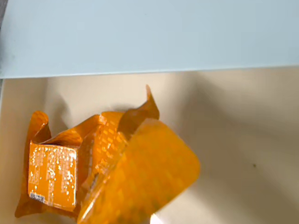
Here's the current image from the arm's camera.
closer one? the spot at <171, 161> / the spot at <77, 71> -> the spot at <171, 161>
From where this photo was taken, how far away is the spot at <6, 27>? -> approx. 16.3 cm
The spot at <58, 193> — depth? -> approx. 17.1 cm
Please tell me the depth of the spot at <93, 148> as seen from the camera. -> approx. 17.1 cm
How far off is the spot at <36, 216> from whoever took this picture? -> approx. 18.5 cm
